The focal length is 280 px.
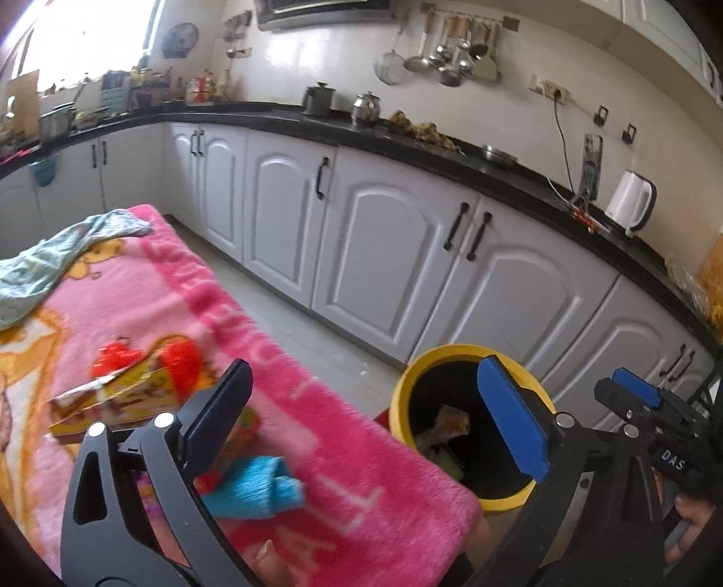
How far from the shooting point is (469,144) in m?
0.958

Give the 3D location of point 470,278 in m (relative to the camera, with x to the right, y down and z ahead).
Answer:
(0.271, -0.021, 0.655)

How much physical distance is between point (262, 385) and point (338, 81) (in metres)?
1.406

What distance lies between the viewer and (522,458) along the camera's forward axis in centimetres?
6.5

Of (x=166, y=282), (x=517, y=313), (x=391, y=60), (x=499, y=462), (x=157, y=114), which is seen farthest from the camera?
(x=157, y=114)

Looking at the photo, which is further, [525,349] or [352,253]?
[352,253]

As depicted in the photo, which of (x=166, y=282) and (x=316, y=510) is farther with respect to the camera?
(x=166, y=282)

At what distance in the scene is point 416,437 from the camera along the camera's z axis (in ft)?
1.524

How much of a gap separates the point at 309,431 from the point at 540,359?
0.681 metres

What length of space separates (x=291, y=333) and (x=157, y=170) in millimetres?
1250

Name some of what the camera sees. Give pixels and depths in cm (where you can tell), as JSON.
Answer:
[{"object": "yellow-rimmed trash bin", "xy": [402, 384], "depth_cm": 34.1}, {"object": "pink blanket", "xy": [344, 474], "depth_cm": 19.0}, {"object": "white kettle", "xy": [631, 208]}, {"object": "grey-green cloth", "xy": [50, 262]}]

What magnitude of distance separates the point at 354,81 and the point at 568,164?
3.338 ft

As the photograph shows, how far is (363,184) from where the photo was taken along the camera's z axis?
697 mm

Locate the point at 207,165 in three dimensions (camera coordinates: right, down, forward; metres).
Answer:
(-0.682, -0.536, 1.013)

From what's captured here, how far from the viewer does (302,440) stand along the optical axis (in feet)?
0.688

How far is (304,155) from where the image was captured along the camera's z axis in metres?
0.748

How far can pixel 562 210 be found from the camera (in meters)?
0.457

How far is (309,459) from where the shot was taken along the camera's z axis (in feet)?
0.644
